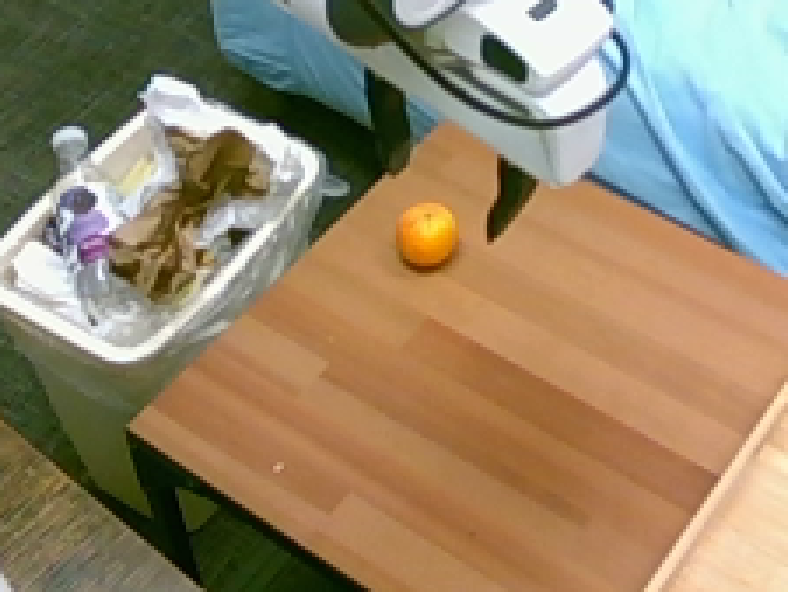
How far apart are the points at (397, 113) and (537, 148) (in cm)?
12.9
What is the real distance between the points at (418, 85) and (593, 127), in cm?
12.0
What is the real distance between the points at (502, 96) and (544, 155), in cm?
4.3
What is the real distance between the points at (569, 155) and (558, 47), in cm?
7.1
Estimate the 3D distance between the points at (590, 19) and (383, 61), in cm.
15.3
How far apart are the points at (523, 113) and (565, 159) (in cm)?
3.6
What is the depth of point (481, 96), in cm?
83.5
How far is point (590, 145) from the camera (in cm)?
82.2
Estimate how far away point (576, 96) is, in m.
0.79
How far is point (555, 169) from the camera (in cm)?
82.7
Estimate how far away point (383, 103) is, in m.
0.92
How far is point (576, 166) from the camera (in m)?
0.82
